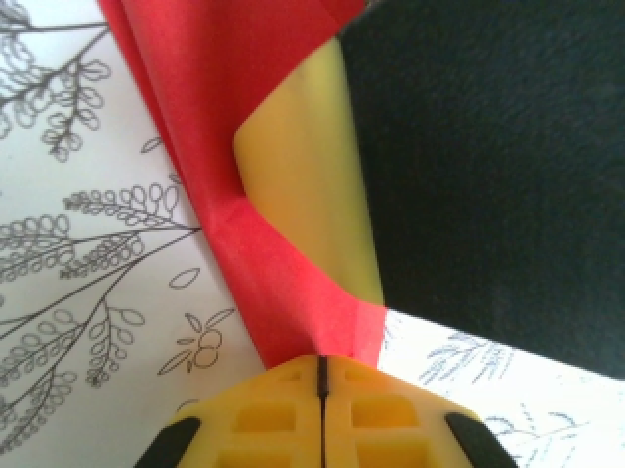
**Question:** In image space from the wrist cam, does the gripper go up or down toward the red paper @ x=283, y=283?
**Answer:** Up.

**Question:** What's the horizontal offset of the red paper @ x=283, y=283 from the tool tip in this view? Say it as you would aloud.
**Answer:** Left: one centimetre.

